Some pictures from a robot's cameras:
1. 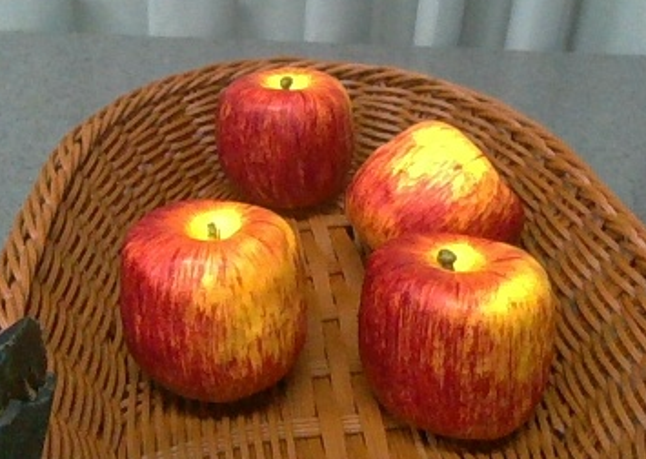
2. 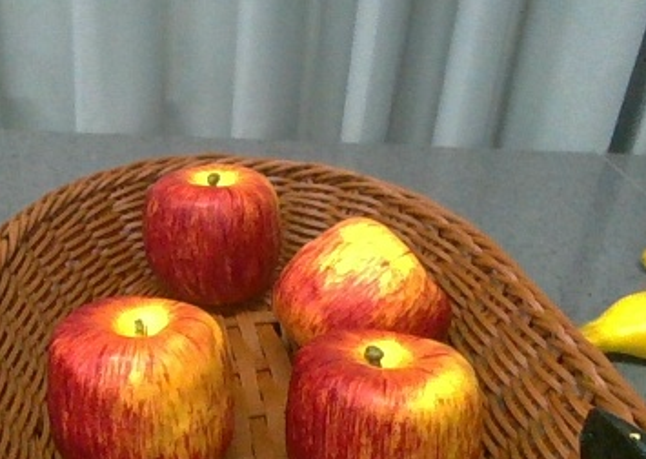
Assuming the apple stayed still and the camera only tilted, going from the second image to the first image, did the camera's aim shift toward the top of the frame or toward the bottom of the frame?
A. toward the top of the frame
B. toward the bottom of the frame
B

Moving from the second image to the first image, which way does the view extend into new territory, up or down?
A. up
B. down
B

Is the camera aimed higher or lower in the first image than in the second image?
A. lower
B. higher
A

